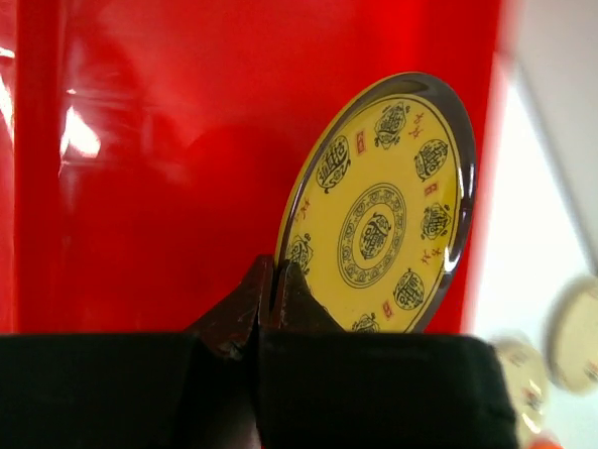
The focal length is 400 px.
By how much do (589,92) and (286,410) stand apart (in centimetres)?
44.8

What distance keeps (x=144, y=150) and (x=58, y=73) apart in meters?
0.06

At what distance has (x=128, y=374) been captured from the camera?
0.105 feet

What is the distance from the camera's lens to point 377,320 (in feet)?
0.65

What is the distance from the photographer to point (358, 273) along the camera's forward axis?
0.599 ft

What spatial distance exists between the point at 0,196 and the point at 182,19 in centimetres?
15.4

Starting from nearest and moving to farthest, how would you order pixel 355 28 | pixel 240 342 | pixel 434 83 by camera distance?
pixel 240 342, pixel 434 83, pixel 355 28

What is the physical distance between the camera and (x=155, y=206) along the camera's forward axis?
0.25 meters

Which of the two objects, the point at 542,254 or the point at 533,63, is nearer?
the point at 533,63

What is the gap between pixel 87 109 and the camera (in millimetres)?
225

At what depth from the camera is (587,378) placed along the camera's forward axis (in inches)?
20.88

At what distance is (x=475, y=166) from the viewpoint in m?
0.20

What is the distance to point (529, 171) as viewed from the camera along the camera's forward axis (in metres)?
0.43

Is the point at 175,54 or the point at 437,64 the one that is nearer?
the point at 175,54

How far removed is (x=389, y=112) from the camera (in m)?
0.16

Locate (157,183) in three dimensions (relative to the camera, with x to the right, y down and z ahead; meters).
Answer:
(-0.090, -0.026, 0.250)

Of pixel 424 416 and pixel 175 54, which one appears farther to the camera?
pixel 175 54

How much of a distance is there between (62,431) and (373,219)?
0.16 meters

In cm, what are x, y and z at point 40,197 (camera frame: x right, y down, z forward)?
(-13.5, -1.4, 20.4)

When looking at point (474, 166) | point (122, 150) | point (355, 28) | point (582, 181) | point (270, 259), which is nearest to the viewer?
point (270, 259)

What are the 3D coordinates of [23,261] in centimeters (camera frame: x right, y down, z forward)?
(-11.8, 1.6, 16.6)

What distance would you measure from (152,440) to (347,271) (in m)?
0.15

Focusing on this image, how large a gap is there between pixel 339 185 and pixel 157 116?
143 mm
